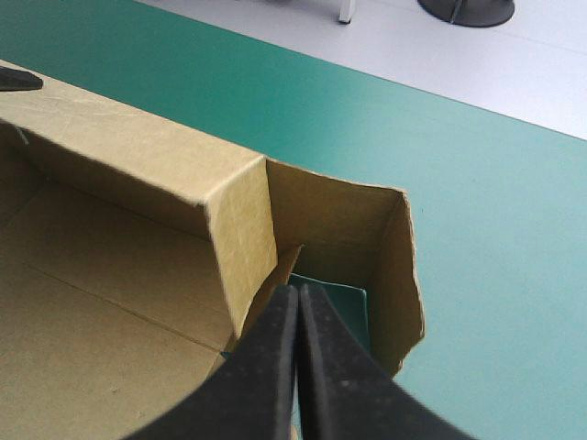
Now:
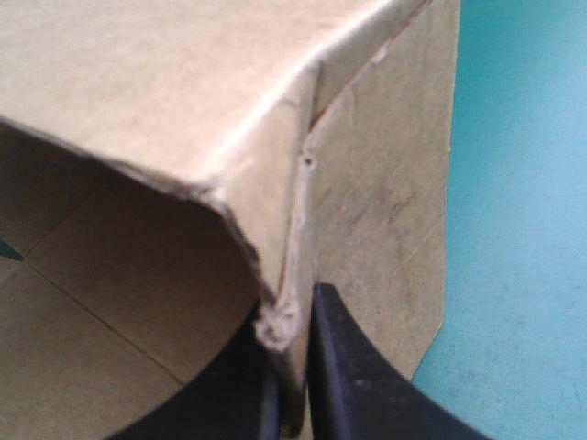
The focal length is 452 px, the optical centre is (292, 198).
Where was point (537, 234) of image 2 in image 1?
hidden
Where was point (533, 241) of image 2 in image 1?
hidden
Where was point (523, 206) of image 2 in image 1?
hidden
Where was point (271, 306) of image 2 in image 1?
moved
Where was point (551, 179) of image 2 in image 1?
hidden
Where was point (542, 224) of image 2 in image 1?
hidden
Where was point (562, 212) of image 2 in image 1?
hidden
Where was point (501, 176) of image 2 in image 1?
hidden
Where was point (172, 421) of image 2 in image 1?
on the gripper
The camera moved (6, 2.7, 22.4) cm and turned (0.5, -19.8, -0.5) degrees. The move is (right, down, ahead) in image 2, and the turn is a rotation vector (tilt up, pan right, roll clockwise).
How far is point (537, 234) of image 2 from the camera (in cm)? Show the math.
Same point in image 1: hidden, so can't triangulate
Depth by eye ~ 25.0 cm
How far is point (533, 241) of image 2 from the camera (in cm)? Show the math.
Same point in image 1: hidden, so can't triangulate
Depth by eye ~ 24.8 cm
